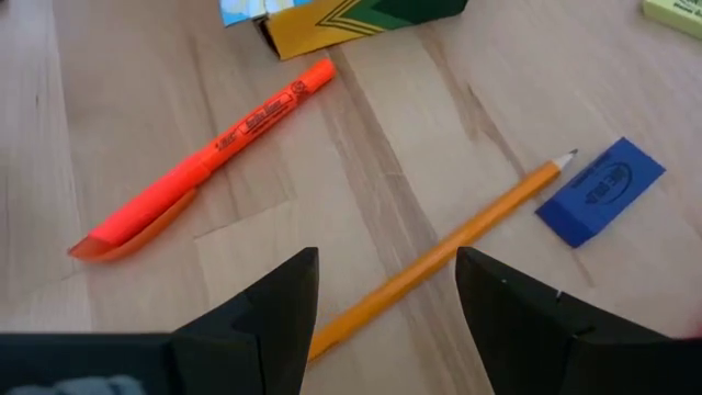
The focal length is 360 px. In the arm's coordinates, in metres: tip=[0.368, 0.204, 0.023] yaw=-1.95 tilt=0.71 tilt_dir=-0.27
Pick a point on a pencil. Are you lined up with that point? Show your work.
Pencil: pixel (439, 258)
Where the gripper would land if lowered straight down: (386, 273)
Error right in the picture ≈ 0.020 m
Error up in the picture ≈ 0.006 m
Picture right, in the arm's axes = (cos(yaw), sin(yaw)) = (cos(-1.95), sin(-1.95)) = (-0.370, -0.929)
Picture up, in the arm's axes = (-sin(yaw), cos(yaw)) = (0.929, -0.370)
Move = error right × picture right + error up × picture up = 0.020 × (-0.370, -0.929) + 0.006 × (0.929, -0.370) = (-0.002, -0.021) m
Target = tip + move = (0.368, 0.204) + (-0.002, -0.021) = (0.366, 0.183) m
Length of the move = √((-0.002)² + (-0.021)²) = 0.021 m
Lined up (within 0.02 m)? 0.021 ≥ 0.02, so no
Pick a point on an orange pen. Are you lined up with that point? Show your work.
Orange pen: pixel (210, 159)
Where the gripper would land if lowered straight down: (386, 273)
Error right in the picture ≈ -0.074 m
Error up in the picture ≈ 0.048 m
Picture right, in the arm's axes = (cos(yaw), sin(yaw)) = (cos(-1.95), sin(-1.95)) = (-0.370, -0.929)
Picture up, in the arm's axes = (-sin(yaw), cos(yaw)) = (0.929, -0.370)
Move = error right × picture right + error up × picture up = -0.074 × (-0.370, -0.929) + 0.048 × (0.929, -0.370) = (0.072, 0.051) m
Target = tip + move = (0.368, 0.204) + (0.072, 0.051) = (0.440, 0.255) m
Length of the move = √(0.072² + 0.051²) = 0.088 m
Lined up (within 0.02 m)? 0.088 ≥ 0.02, so no
